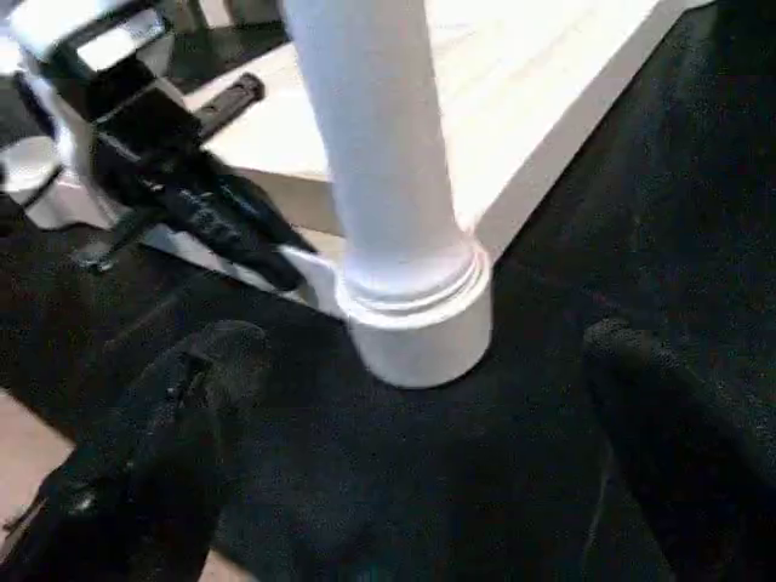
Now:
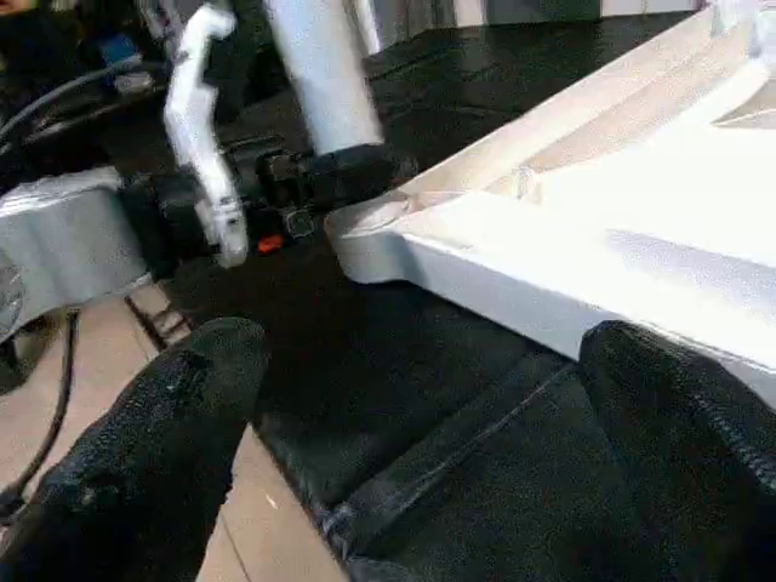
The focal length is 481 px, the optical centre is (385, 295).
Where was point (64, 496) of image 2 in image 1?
on the gripper
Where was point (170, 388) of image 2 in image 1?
on the gripper
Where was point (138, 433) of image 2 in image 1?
on the gripper
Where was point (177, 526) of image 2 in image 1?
on the gripper
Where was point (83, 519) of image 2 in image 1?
on the gripper
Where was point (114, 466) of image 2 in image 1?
on the gripper
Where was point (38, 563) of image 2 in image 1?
on the gripper
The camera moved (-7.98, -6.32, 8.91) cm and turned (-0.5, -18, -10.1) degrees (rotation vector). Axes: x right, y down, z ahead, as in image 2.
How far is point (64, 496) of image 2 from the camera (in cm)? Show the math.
Same point in image 1: it moves with the camera, so can't triangulate
Depth: about 5.3 cm
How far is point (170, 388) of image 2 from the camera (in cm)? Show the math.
Same point in image 1: it moves with the camera, so can't triangulate
Depth: about 6.8 cm
